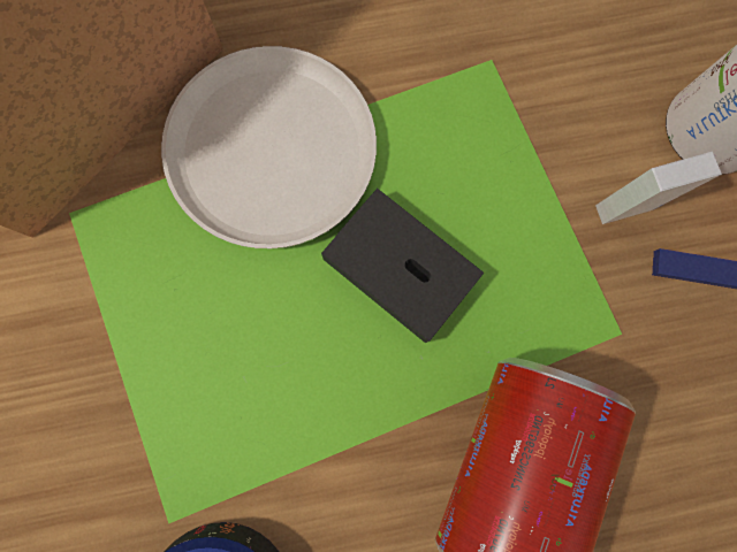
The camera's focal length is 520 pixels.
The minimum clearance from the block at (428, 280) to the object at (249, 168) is 0.5 cm.
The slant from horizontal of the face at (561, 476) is 3 deg.
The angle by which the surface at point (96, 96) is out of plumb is 0 deg.
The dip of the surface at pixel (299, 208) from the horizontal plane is 0 deg.
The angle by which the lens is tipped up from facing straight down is 10 deg.
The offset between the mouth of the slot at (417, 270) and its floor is 1.4 cm.
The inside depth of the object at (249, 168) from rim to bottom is 1.1 cm.
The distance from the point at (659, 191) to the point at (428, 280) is 13.5 cm.
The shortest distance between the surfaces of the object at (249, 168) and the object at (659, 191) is 14.9 cm.
